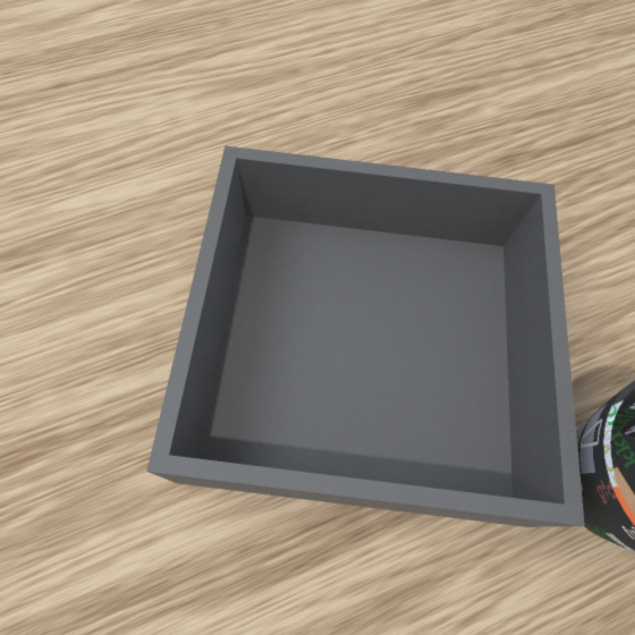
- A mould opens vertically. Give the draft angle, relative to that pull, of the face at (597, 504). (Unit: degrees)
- 10°.
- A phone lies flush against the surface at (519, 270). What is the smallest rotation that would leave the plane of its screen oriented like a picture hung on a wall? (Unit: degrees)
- 0°.
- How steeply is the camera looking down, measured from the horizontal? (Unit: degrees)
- 67°.
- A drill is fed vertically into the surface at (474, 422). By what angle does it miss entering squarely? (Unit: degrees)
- 0°.
